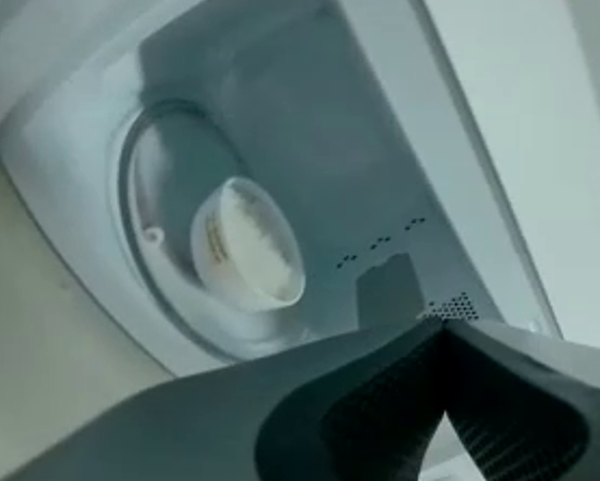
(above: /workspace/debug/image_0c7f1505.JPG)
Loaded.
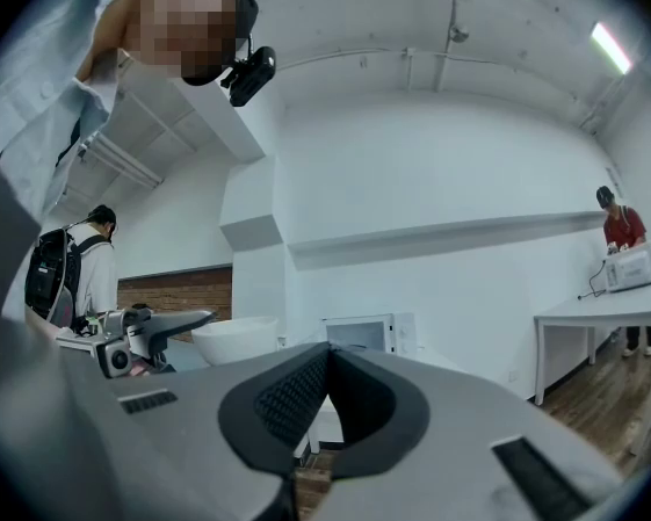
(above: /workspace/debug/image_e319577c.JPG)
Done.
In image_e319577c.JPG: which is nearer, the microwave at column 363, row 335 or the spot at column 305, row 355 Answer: spot at column 305, row 355
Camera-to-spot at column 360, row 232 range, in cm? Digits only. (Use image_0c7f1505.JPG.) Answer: 44.6
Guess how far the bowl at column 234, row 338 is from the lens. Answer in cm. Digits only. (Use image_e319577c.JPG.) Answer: 14.0
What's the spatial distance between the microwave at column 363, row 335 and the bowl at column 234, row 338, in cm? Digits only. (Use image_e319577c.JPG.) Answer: 75.8
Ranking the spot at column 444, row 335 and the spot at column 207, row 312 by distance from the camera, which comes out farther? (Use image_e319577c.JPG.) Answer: spot at column 444, row 335
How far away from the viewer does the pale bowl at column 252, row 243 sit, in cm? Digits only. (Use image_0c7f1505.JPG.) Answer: 25.4
